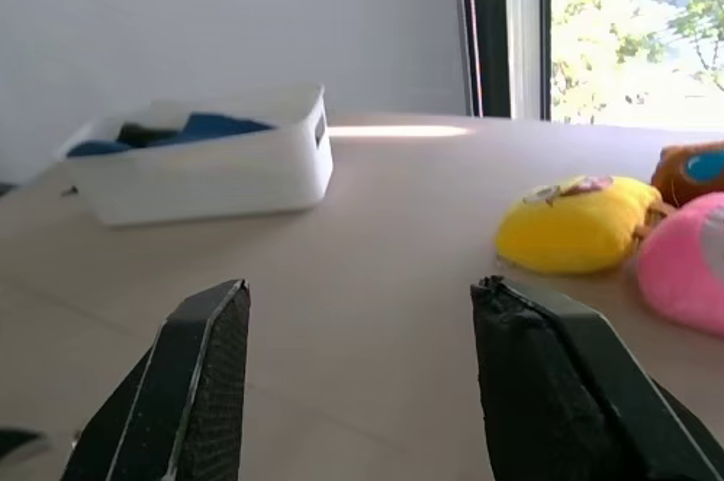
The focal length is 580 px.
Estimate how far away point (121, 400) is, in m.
0.069
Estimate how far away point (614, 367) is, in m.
0.066
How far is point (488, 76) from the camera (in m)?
0.714
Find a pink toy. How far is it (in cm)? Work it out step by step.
Pixel: (708, 261)
Endpoints: (707, 194), (707, 331)
Apparent size = 331 - 194 = 137 px
Real size ≈ 7.4 cm
Depth = focal length · real size / apparent size = 580 · 7.4 / 137 = 31.3 cm
